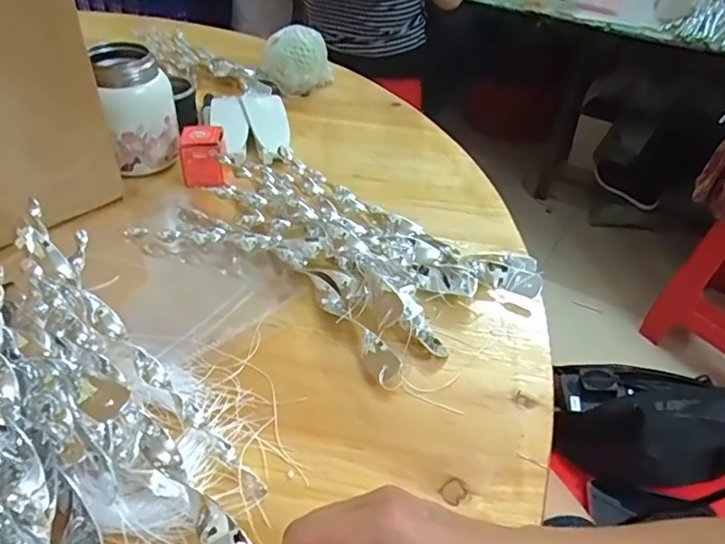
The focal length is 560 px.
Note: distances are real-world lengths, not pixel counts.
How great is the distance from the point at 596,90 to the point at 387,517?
6.565ft

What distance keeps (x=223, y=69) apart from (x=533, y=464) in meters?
0.679

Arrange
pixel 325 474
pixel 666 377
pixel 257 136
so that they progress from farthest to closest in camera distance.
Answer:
pixel 666 377, pixel 257 136, pixel 325 474

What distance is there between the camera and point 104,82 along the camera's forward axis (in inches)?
22.14

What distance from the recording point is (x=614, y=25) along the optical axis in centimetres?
145.9

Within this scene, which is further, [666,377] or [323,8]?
[323,8]

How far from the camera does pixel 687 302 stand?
1360 millimetres

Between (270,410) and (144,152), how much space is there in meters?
0.343

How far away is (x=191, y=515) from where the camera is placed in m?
0.353

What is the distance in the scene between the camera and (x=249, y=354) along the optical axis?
455mm

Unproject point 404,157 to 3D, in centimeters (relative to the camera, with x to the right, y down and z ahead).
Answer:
(5.2, -14.1, 69.8)

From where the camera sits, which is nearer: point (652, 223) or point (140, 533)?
point (140, 533)

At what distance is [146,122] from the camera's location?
1.955ft

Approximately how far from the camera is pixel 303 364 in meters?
0.453

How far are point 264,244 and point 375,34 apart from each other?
1.029m

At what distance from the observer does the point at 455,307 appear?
0.499 meters

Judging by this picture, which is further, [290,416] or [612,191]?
[612,191]

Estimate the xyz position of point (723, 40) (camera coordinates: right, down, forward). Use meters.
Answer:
(0.951, -0.608, 1.486)

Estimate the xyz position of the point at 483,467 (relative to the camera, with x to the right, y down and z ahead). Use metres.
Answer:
(0.084, 0.135, 0.391)

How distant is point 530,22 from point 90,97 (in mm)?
1320

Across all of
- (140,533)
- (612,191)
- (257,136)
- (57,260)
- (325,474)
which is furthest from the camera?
(612,191)

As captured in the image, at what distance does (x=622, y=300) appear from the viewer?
78.84 inches

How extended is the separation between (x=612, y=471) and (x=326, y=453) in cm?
44.7
